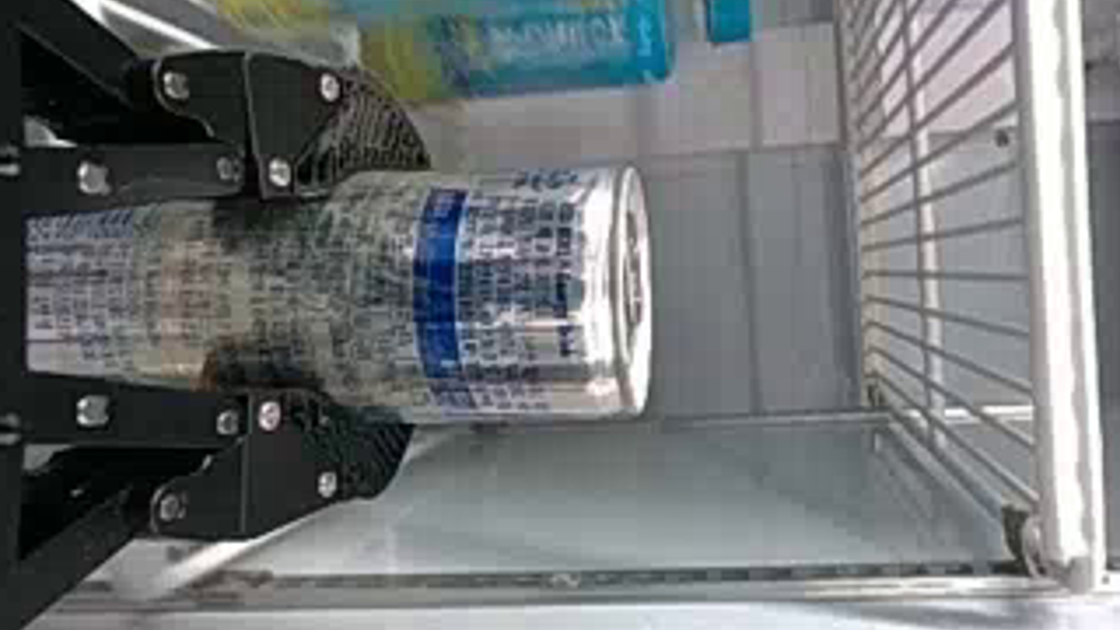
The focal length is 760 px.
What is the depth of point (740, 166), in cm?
54.9
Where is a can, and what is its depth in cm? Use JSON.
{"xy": [435, 295], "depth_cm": 14.3}
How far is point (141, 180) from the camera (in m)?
0.112
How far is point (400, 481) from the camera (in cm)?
42.0
